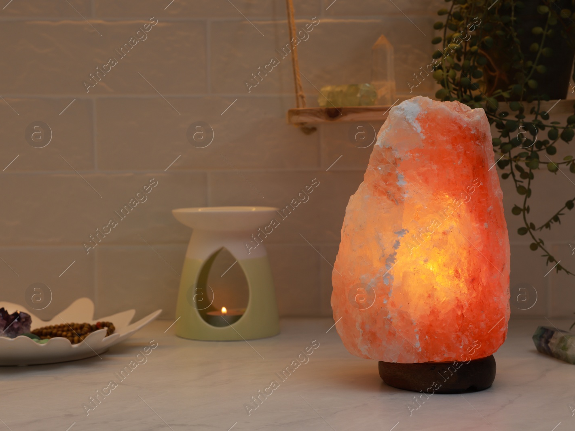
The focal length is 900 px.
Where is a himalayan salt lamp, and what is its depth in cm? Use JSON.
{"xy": [426, 251], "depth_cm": 70.1}
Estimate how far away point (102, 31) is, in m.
0.988
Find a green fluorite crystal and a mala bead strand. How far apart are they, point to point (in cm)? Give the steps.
Green fluorite crystal: pixel (562, 345), depth ≈ 80.7 cm
Mala bead strand: pixel (72, 331), depth ≈ 85.8 cm
Difference in the image plane ≈ 44.9 cm
Depth difference = 85.8 - 80.7 = 5.1 cm
Distance = sqrt(difference in the image plane^2 + depth difference^2) = sqrt(44.9^2 + 5.1^2) = 45.2 cm
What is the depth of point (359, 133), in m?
0.986
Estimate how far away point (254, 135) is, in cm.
99.8
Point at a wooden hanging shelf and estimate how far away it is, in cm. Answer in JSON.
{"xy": [337, 115], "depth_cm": 89.9}
